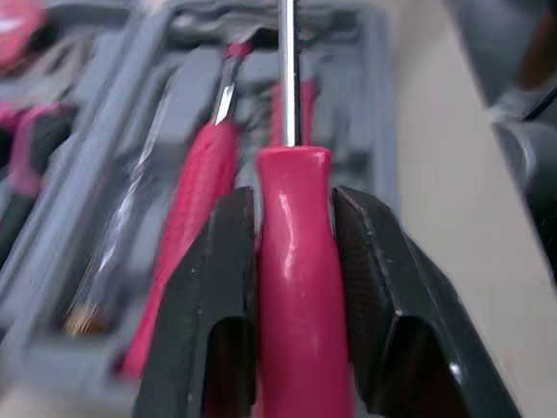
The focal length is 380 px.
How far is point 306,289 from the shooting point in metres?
0.073

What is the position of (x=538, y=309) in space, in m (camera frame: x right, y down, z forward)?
(0.087, 0.034, 0.126)

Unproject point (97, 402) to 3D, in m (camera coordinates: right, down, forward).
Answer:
(-0.052, 0.056, 0.108)

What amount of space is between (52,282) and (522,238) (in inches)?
6.56

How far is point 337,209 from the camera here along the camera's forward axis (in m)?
0.090

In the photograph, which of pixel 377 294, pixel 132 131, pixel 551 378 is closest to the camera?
pixel 377 294

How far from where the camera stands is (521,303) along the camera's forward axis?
0.127m

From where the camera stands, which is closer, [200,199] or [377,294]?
[377,294]

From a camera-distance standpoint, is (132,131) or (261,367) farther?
(132,131)

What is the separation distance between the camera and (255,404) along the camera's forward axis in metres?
0.070

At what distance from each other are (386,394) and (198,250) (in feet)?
0.138

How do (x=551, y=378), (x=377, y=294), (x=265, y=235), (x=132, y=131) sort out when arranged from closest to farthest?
(x=377, y=294), (x=265, y=235), (x=551, y=378), (x=132, y=131)

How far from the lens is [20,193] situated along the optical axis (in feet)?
0.481

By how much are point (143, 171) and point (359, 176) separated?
0.088m

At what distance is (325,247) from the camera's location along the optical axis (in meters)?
0.079

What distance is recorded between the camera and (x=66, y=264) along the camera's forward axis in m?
0.128

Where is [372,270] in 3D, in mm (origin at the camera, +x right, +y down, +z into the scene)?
(16, 10, 64)

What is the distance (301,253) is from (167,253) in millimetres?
65

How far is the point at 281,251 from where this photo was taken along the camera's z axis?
0.078 m

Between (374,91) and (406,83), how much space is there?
0.033m

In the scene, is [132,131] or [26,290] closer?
[26,290]

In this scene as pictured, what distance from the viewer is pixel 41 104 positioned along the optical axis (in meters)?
0.168

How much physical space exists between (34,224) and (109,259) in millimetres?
31
